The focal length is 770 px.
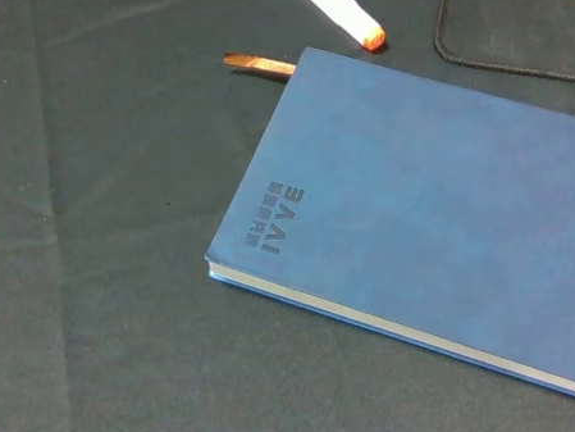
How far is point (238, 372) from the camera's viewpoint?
0.363m

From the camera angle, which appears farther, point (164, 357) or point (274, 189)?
point (274, 189)

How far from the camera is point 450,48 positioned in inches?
18.49

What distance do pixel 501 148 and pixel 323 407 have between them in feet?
0.541

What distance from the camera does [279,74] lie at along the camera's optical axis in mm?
449

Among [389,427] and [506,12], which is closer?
[389,427]

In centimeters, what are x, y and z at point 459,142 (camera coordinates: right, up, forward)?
(9.0, 3.8, 41.1)

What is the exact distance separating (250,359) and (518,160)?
0.172 metres

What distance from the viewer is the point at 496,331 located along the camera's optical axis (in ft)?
1.169

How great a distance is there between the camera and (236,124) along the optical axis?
43.9 centimetres

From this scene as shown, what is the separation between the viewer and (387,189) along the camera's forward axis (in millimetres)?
394

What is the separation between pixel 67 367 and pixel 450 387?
178mm

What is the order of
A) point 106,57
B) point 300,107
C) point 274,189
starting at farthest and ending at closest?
point 106,57, point 300,107, point 274,189

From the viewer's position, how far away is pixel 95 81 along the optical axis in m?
0.455

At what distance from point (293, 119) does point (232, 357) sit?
0.132 meters

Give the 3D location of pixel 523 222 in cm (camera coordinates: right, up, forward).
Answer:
(11.6, -0.3, 38.5)

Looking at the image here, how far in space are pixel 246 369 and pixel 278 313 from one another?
3.2 centimetres

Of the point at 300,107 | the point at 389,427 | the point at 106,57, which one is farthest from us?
the point at 106,57

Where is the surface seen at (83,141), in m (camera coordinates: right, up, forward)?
(-0.113, 0.041, 0.432)

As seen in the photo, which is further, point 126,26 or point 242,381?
point 126,26

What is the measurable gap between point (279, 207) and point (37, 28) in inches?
8.11

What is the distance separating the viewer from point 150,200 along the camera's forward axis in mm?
412

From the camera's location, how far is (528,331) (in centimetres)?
35.7
